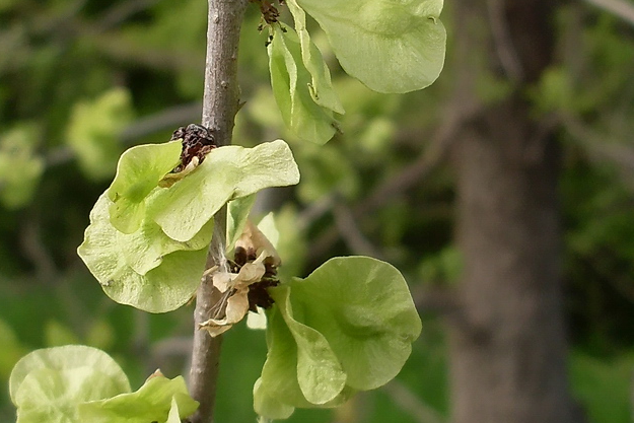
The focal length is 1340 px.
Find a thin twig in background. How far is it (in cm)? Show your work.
Position in the image: (399, 178)
Opposite edges: (309, 259), (474, 111)
Size in the image = sqrt((474 - 309)^2 + (259 - 111)^2) = 222 px
Physical size: about 30.5 cm
Distance = focal length * physical size / size in the image = 1340 * 30.5 / 222 = 184.1 cm
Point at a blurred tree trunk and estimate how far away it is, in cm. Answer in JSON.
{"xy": [509, 293], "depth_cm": 189.1}
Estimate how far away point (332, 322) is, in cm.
57.0
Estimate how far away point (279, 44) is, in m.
0.54
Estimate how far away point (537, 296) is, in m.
1.90
